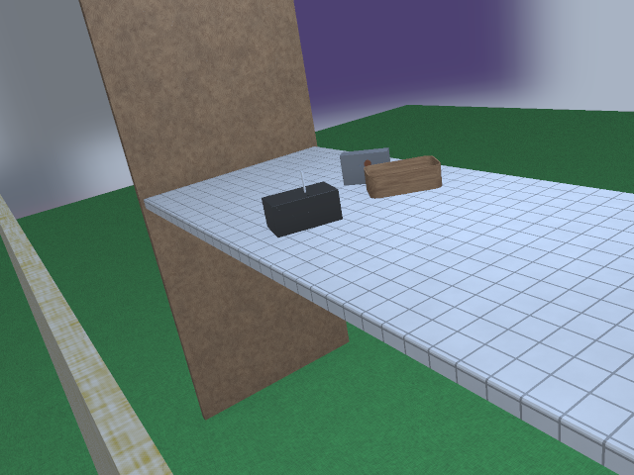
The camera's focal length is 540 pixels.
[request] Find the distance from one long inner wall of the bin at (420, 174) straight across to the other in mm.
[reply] 93
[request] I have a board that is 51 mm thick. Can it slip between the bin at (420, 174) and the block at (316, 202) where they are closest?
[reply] yep
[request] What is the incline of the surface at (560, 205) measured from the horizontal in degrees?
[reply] 0
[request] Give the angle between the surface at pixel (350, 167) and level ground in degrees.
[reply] 90
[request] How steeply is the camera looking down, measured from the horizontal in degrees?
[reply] 21
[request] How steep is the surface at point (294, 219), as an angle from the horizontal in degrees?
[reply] 90
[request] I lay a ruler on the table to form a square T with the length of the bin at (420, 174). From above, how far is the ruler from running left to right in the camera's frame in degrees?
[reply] 89
